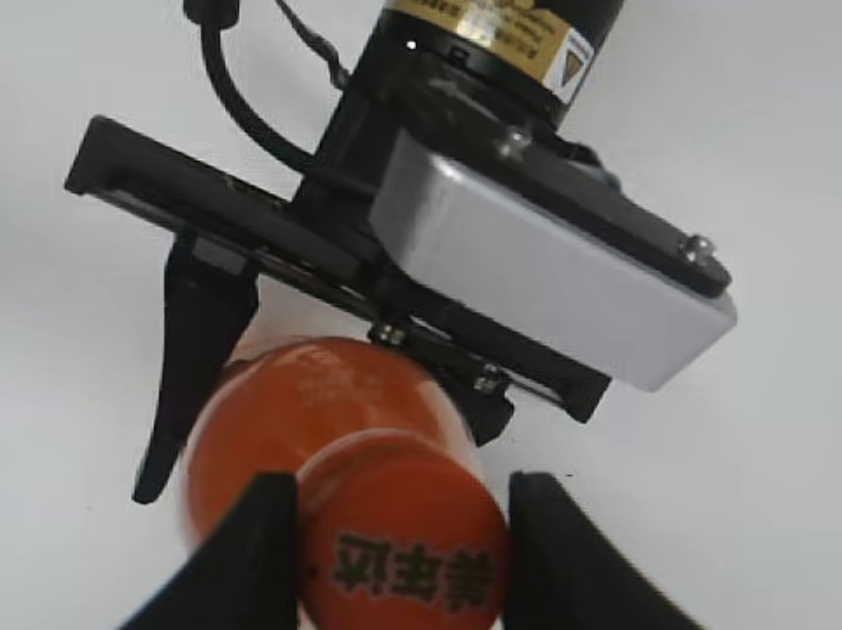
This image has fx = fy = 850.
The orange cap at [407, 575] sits 0.5 inches from the gripper's fingertips.
